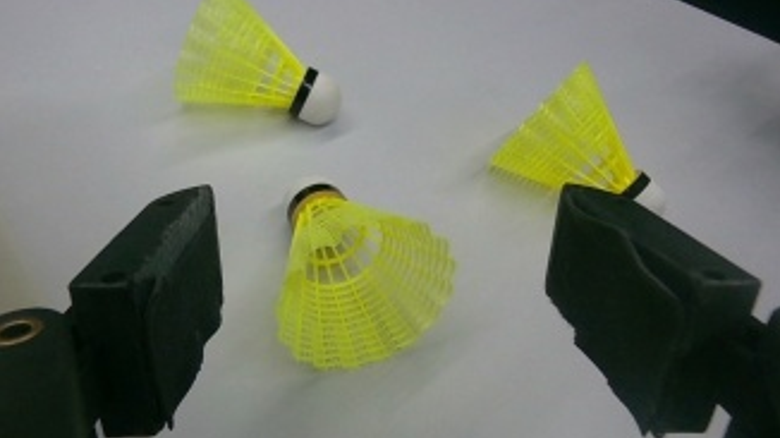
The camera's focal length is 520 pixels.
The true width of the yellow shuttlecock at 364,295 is 6.0 cm.
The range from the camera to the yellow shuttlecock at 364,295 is 20.8 cm.
